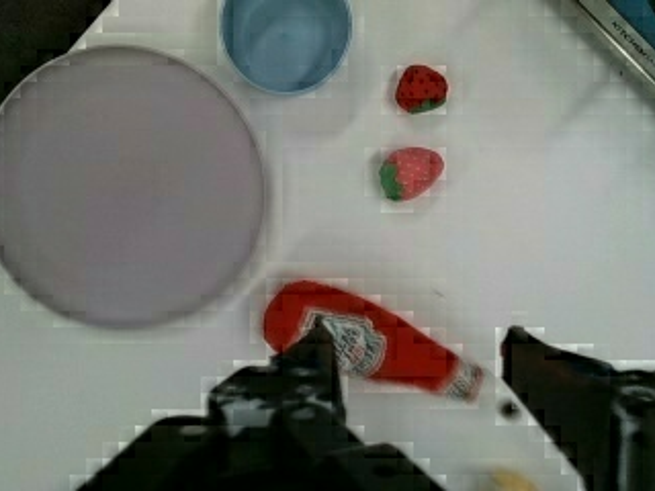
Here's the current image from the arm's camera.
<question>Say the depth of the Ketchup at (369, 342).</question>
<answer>It's about 0.555 metres away.</answer>
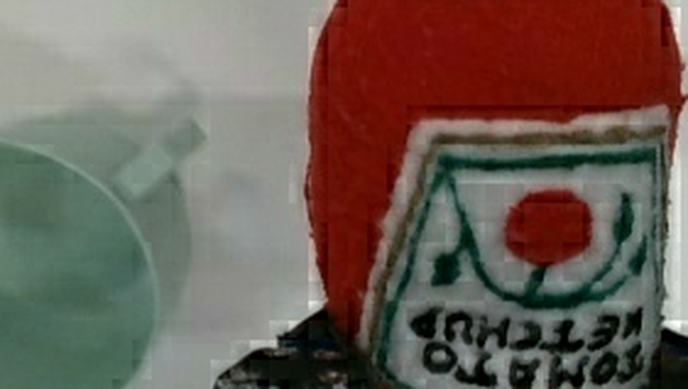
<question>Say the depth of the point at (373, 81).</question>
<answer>It's about 0.114 metres away.</answer>
